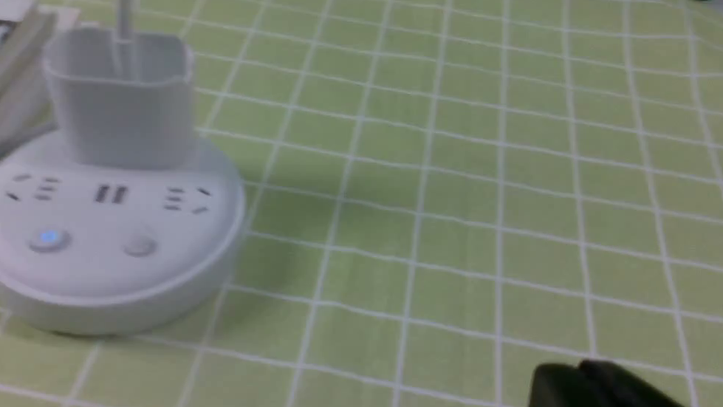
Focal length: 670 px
| camera-to-point at (333,179) distance | 41.2 cm |
| estimated depth of the point at (673,7) | 58.8 cm |
| camera depth of the point at (493,24) | 55.9 cm |
| the point at (444,132) z-depth | 45.7 cm |
| the point at (63,193) vs the point at (535,117) closest | the point at (63,193) |
